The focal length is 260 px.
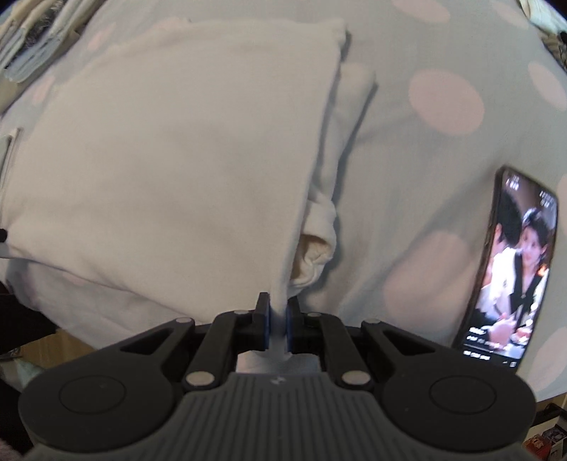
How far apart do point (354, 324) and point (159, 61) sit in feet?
1.058

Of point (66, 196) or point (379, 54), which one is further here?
point (66, 196)

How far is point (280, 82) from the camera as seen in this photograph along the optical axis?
0.185 meters

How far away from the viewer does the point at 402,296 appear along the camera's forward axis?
163 mm

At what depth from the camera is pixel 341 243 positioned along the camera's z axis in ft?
0.572

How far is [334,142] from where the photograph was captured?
6.32 inches

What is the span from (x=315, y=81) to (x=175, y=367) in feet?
0.651

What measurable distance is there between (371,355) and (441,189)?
142mm

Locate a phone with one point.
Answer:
(510, 269)

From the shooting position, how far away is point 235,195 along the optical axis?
17.7 centimetres

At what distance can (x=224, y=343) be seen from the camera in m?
0.075

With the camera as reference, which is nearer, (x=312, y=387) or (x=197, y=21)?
(x=312, y=387)

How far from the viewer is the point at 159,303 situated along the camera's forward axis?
17.6cm

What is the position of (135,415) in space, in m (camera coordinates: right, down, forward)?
(-0.030, 0.037, 0.040)

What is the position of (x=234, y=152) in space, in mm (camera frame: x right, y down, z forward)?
(-33, -63, 185)

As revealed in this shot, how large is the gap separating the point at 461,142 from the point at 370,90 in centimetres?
8.3

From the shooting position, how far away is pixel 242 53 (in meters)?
0.202

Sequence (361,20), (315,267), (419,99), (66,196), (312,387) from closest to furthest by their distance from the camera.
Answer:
1. (312,387)
2. (315,267)
3. (419,99)
4. (361,20)
5. (66,196)
